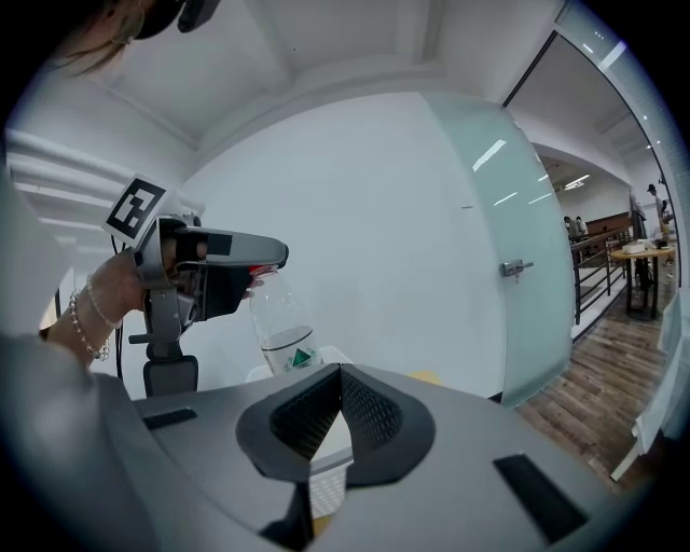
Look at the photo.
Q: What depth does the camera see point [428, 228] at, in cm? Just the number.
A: 83.3
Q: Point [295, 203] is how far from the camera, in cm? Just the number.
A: 92.5
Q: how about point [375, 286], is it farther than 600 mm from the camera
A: yes
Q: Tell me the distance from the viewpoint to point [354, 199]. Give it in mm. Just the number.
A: 882
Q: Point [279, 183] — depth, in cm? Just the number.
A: 93.3
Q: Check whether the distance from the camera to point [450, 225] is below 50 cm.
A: no
